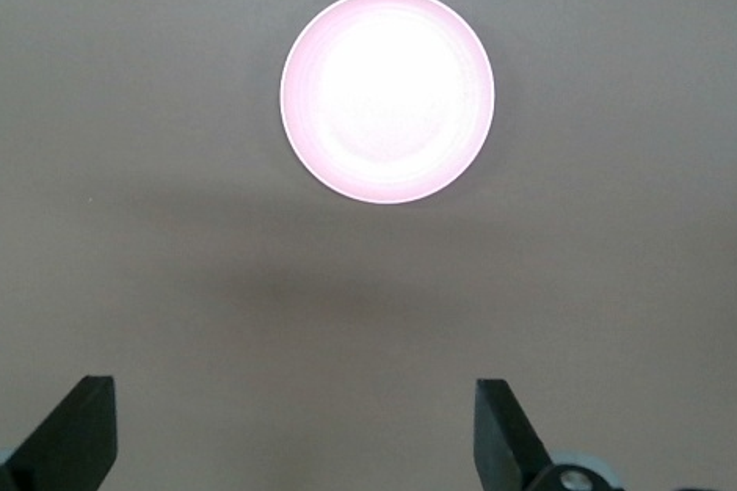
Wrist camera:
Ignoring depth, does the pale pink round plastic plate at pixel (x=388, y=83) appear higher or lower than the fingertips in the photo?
Higher.

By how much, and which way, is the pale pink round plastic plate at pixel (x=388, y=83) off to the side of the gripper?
2.3 inches to the right.

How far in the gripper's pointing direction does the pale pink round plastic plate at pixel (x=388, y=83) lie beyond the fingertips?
About 16.7 inches.

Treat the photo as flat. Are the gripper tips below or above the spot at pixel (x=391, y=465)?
Above.

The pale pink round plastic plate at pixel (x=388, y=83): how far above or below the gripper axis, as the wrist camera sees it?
3.9 inches up.

